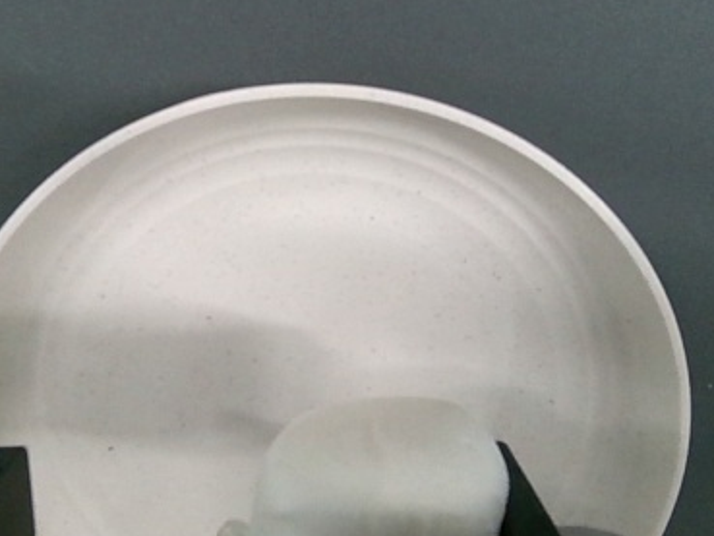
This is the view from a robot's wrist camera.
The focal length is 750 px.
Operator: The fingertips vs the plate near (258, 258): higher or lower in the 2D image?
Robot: Lower
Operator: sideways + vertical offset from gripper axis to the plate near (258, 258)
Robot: 0.002m to the left and 0.044m up
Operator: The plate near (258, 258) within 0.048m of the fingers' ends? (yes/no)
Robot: No
